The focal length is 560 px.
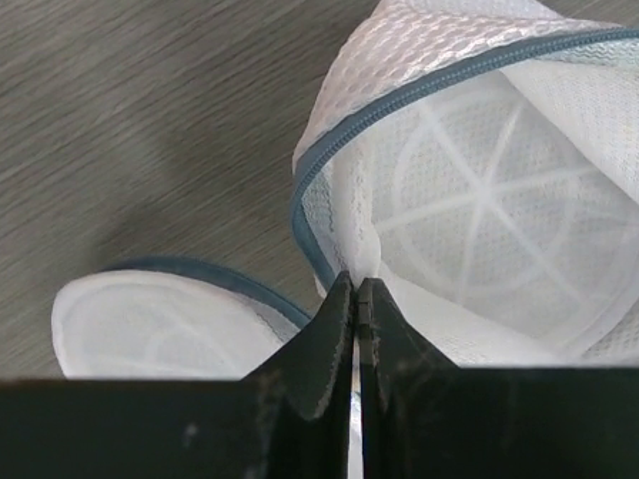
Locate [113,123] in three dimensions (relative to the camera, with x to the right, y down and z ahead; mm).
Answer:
(-87, -50, 245)

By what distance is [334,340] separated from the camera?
95 millimetres

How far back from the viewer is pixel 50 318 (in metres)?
0.264

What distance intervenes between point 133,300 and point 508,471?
0.723 feet

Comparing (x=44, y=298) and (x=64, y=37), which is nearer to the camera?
(x=64, y=37)

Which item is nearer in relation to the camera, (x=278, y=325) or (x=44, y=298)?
(x=278, y=325)

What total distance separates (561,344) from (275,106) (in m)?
0.167

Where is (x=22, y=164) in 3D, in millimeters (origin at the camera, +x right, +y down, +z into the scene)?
(-124, -32, 245)

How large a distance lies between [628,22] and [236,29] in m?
0.192

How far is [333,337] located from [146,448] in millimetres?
65

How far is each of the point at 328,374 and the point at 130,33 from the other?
0.668 feet

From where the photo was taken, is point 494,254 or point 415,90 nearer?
point 415,90

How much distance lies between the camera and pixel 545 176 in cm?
24.1

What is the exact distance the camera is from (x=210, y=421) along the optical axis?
0.033m

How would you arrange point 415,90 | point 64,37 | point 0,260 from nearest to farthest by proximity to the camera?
point 415,90, point 64,37, point 0,260

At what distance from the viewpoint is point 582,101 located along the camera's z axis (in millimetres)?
178

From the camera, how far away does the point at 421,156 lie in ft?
0.780

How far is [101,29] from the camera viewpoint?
0.768 feet

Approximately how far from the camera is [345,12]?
0.243 metres

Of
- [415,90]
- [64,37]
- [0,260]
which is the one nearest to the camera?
[415,90]

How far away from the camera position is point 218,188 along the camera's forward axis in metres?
0.258

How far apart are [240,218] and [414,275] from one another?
0.275ft

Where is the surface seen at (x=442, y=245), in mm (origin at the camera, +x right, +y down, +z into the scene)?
(56, 3, 250)
